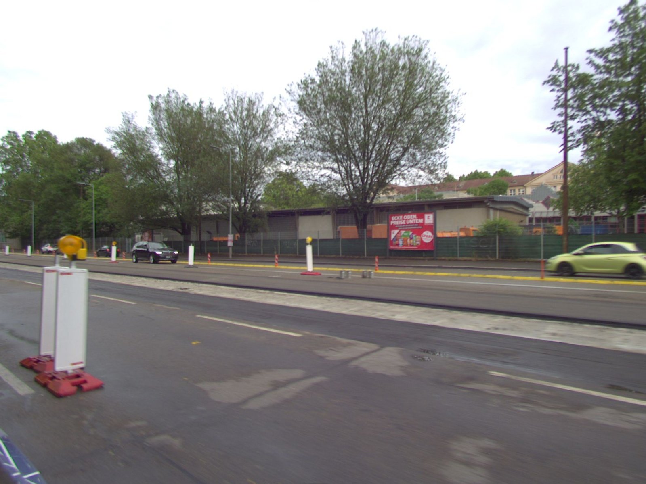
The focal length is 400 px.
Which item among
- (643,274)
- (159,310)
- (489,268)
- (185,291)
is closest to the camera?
(159,310)

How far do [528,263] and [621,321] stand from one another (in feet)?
59.6

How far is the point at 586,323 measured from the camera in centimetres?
726

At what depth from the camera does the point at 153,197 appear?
43.4 metres

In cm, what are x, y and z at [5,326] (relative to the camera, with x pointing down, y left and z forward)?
(173, 666, 838)

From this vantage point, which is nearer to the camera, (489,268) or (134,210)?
(489,268)

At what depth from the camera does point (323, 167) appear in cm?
3368

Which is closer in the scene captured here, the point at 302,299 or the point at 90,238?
the point at 302,299

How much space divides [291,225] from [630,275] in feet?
133

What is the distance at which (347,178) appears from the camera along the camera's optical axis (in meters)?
32.3

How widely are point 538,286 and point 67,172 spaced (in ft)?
265

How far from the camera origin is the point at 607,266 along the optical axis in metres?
16.2

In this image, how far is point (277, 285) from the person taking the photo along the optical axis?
1447 centimetres

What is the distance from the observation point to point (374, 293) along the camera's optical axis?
11.8 m

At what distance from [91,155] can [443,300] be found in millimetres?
83679

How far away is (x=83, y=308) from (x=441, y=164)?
26047 mm

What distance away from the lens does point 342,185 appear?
31.5 metres

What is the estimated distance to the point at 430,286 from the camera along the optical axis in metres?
13.4

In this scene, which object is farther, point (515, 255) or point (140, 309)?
point (515, 255)

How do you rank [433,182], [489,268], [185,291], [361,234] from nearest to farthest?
[185,291] → [489,268] → [433,182] → [361,234]

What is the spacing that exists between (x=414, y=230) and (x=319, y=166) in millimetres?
9621

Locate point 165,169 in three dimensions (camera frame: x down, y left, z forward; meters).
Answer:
(-8.69, 19.26, 49.04)

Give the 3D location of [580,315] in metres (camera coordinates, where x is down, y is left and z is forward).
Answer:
(1.36, -4.91, 7.76)
